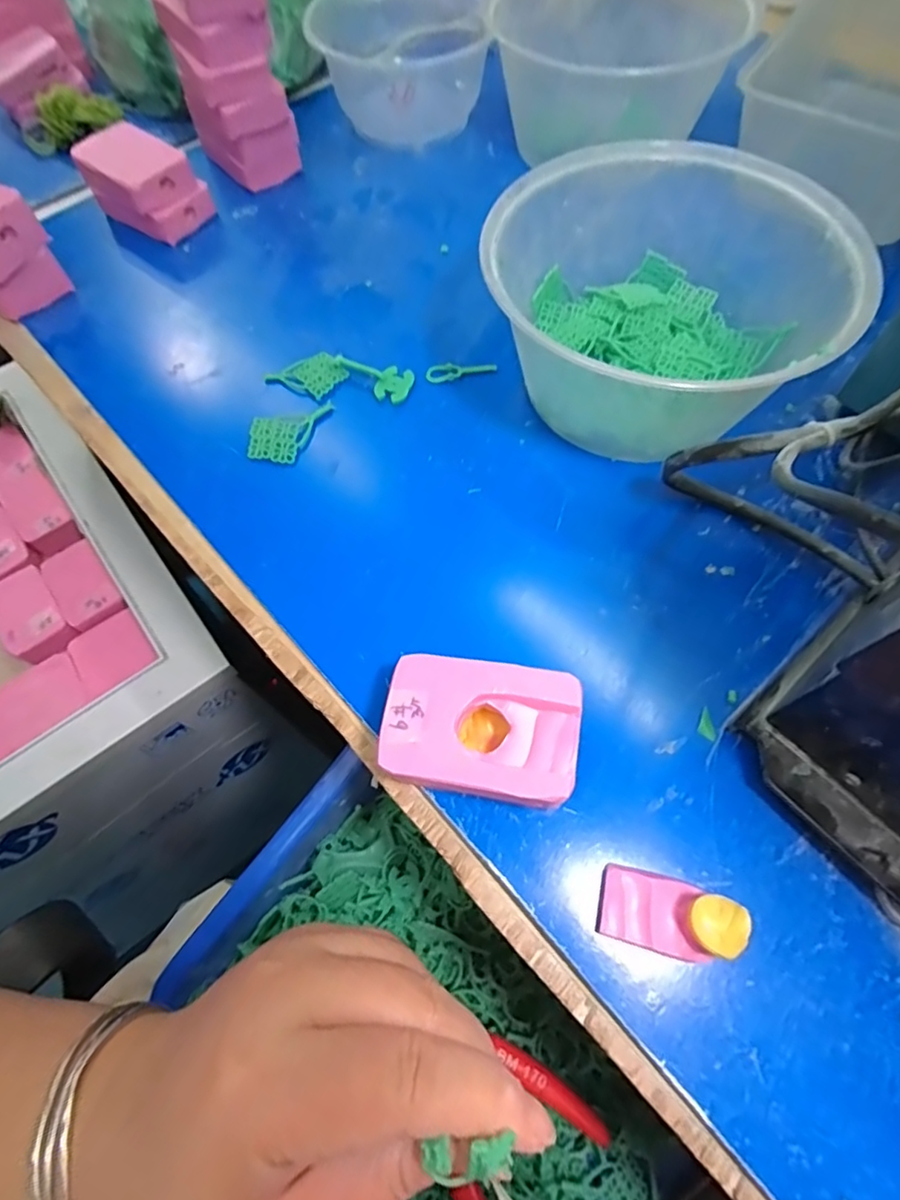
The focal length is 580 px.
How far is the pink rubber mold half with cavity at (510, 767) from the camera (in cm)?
22.3
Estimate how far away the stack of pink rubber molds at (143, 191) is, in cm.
38.5
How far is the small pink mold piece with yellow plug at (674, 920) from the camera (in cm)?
20.0
